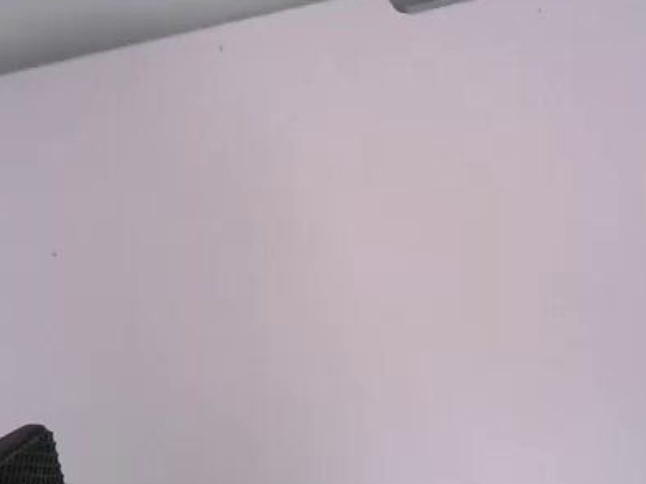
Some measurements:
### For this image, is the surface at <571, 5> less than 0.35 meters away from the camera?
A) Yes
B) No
B) No

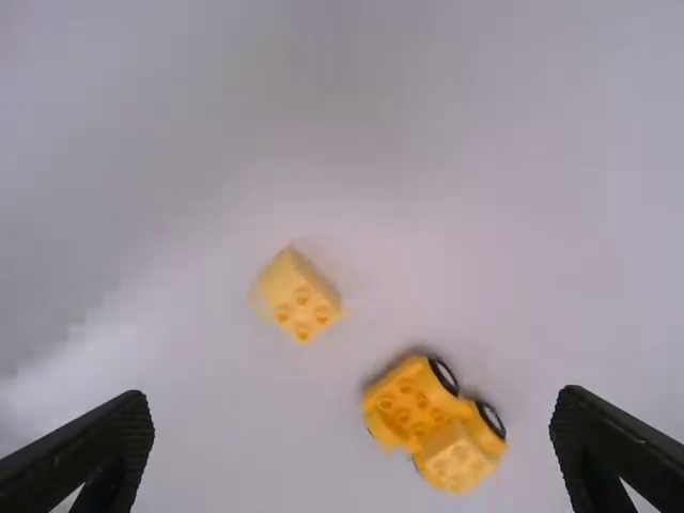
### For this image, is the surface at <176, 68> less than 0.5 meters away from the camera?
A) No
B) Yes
B) Yes

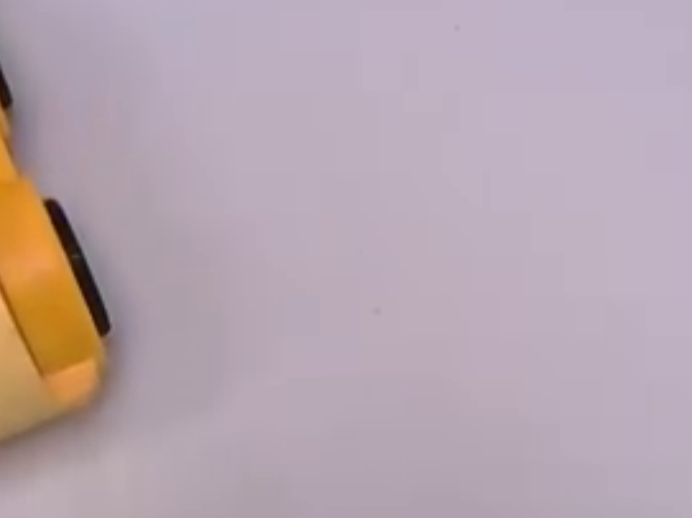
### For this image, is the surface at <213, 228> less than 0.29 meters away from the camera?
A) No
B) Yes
B) Yes

